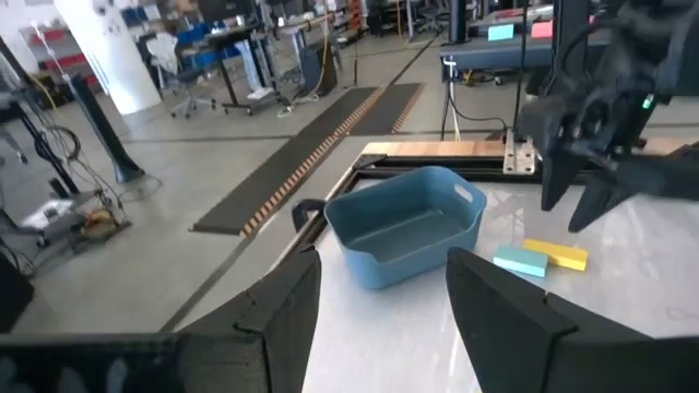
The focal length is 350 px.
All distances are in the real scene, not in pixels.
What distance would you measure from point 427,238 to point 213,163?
10.410ft

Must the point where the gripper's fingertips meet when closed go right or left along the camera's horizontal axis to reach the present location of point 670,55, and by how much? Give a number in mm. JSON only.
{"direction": "right", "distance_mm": 204}

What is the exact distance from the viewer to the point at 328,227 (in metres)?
0.62

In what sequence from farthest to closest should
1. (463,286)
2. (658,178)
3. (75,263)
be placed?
(75,263) → (658,178) → (463,286)

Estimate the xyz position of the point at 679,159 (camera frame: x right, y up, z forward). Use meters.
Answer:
(0.261, 0.032, 0.279)

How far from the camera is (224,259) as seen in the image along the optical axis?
2.07 metres

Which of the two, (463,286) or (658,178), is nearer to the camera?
(463,286)

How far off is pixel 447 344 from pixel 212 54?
5089 mm

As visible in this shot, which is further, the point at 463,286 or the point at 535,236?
the point at 535,236

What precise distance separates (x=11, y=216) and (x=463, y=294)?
388.3 centimetres

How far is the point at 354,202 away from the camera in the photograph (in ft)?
1.79

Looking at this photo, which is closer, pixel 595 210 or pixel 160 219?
pixel 595 210

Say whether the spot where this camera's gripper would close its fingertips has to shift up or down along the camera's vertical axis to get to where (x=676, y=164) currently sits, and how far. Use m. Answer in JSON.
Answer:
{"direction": "up", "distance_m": 0.047}

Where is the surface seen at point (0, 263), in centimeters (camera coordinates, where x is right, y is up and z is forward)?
(-204.3, -37.1, 203.4)

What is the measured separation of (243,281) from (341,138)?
173.7 centimetres

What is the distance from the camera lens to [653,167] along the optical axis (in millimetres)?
272

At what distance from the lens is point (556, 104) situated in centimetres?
31.7

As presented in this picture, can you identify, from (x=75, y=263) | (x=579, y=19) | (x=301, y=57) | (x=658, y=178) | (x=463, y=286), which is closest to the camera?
(x=463, y=286)

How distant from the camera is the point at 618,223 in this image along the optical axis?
0.49 m

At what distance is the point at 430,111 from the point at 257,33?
2.38 m

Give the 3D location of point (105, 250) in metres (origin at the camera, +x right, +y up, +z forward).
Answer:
(-1.718, -0.353, 2.432)

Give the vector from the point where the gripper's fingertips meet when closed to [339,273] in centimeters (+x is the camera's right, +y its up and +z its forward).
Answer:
(-3.0, -8.9, 41.0)

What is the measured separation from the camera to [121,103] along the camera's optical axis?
192.74 inches

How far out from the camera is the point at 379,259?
0.52 metres

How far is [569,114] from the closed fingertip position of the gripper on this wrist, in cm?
27.4

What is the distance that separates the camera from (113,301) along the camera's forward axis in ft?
6.40

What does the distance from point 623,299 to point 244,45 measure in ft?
15.32
